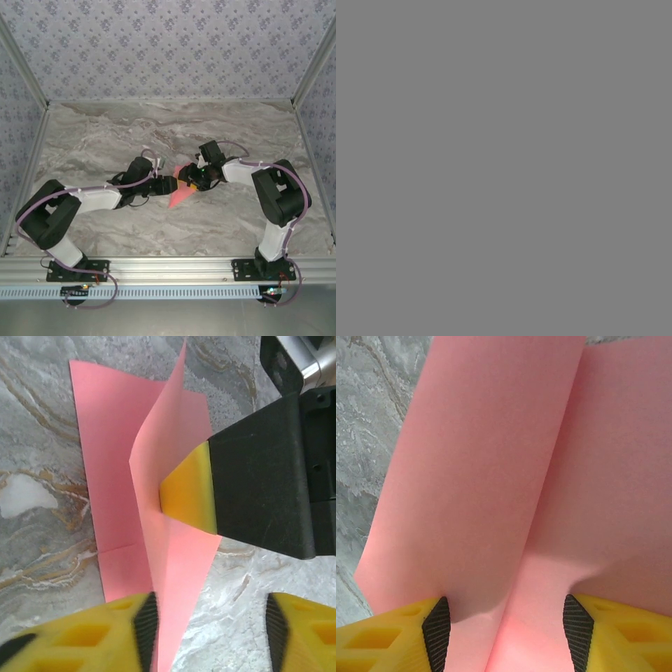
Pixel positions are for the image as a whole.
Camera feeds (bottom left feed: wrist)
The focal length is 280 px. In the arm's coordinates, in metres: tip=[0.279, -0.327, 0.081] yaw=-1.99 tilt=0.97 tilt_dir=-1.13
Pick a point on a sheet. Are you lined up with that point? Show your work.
Sheet: pixel (163, 469)
Where the gripper would land if it went straight down: (122, 594)
Gap right in the picture ~ 0.014 m
Gap up in the picture ~ 0.067 m
Picture right, in the arm's axes = (cos(yaw), sin(yaw)) = (cos(-1.99), sin(-1.99)) = (-0.407, -0.913)
Picture up, in the arm's axes = (-sin(yaw), cos(yaw)) = (0.913, -0.407)
Move = gap right * picture right + gap up * picture up = 0.014 * (-0.407, -0.913) + 0.067 * (0.913, -0.407) = (0.055, -0.040) m
New position = tip + move = (0.279, -0.327) + (0.055, -0.040) = (0.334, -0.367) m
Distance to move = sqrt(0.055**2 + (-0.040)**2) = 0.068 m
Lined up (within 0.02 m)? 0.068 >= 0.02, so no
